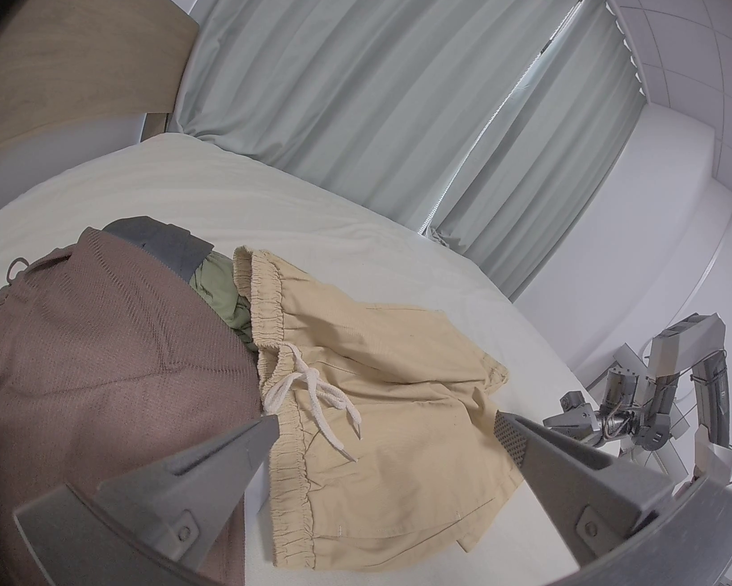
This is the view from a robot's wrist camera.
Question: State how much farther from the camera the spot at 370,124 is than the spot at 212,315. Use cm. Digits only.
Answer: 75.0

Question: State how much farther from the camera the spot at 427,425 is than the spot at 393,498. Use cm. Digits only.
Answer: 9.2

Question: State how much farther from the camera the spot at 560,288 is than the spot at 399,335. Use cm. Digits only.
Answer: 136.8

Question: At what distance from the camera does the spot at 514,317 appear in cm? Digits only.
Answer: 99.0

